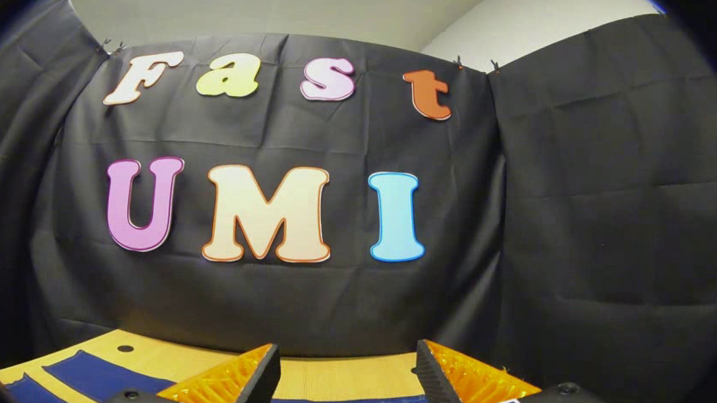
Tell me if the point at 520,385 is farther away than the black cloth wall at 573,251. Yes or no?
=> No
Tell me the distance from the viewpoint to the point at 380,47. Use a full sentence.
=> In camera coordinates, the point at 380,47 has a depth of 106.3 centimeters.
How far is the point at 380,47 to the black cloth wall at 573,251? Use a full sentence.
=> Going straight from the point at 380,47 to the black cloth wall at 573,251 covers 120.8 centimeters.
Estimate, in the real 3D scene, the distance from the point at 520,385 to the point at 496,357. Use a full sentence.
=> The direct distance between the point at 520,385 and the point at 496,357 works out to 108.6 centimeters.
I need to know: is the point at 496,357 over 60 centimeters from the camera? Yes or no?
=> Yes
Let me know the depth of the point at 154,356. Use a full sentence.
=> The image puts the point at 154,356 at a depth of 49.3 centimeters.
